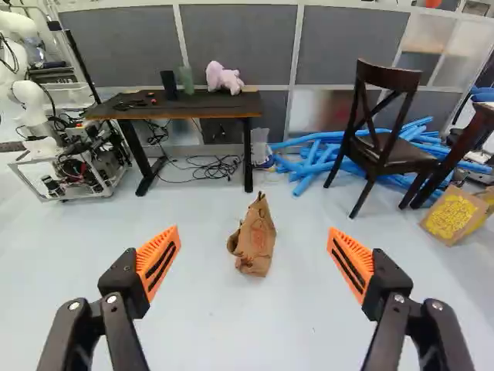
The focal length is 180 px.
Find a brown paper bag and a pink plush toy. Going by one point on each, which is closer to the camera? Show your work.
Brown paper bag: pixel (251, 243), depth ≈ 91.7 cm
Pink plush toy: pixel (220, 77), depth ≈ 142.4 cm
Depths: 91.7 < 142.4
Closer to the camera: brown paper bag
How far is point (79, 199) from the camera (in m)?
1.484
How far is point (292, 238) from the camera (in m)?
1.205
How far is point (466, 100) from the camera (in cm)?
171.3
